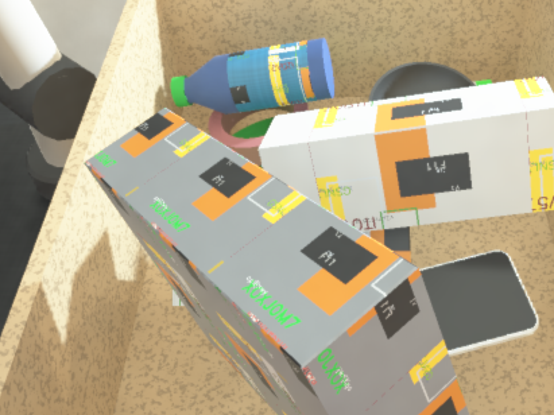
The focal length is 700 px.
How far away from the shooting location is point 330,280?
0.859 ft

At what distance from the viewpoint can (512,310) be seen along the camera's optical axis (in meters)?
0.480

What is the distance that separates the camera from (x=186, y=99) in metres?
0.716

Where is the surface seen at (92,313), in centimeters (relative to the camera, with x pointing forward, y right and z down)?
(52.3, -13.4, 7.8)

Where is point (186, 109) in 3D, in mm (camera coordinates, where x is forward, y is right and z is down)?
(821, -103, -112)

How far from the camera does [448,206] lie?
1.595ft

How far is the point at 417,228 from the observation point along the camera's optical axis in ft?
2.171

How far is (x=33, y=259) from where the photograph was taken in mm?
454

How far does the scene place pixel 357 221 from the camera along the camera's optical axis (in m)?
0.504

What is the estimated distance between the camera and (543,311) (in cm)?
58.2

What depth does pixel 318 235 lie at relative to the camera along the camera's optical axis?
284mm
